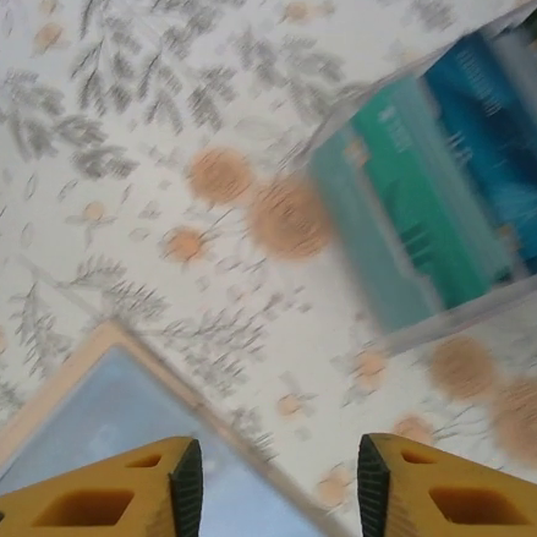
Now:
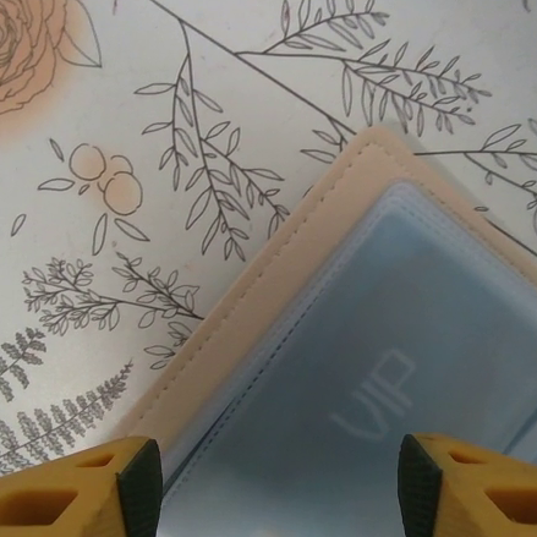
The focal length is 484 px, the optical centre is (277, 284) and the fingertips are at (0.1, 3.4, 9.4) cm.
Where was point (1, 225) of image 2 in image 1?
out of view
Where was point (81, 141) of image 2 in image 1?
out of view
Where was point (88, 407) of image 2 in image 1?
out of view
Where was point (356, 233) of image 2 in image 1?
[92, 368]
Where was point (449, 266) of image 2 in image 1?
[137, 386]
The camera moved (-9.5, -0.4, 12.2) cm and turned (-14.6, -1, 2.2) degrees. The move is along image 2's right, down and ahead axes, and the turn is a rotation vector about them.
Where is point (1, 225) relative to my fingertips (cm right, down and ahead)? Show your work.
Match in image 1: out of view, so can't triangulate
Depth ≈ 11.1 cm
Right of the camera = (x − centre x) × depth ÷ focal length = (1 − 277) × 11.1 ÷ 484 = -6.3 cm
Down from the camera = (y − centre y) × depth ÷ focal length = (225 − 284) × 11.1 ÷ 484 = -1.4 cm
From the fingertips = (right, down, depth) − fingertips = (-6.3, -1.4, 11.1) − (0.1, 3.4, 9.4) = (-6.4, -4.8, 1.7) cm
Between the fingers? no
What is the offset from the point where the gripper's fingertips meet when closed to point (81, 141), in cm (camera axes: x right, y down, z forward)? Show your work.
Match in image 1: out of view, so can't triangulate
Depth ≈ 10.8 cm
Right of the camera = (x − centre x) × depth ÷ focal length = (81 − 277) × 10.8 ÷ 484 = -4.4 cm
Down from the camera = (y − centre y) × depth ÷ focal length = (141 − 284) × 10.8 ÷ 484 = -3.2 cm
From the fingertips = (right, down, depth) − fingertips = (-4.4, -3.2, 10.8) − (0.1, 3.4, 9.4) = (-4.5, -6.6, 1.4) cm
Between the fingers? no
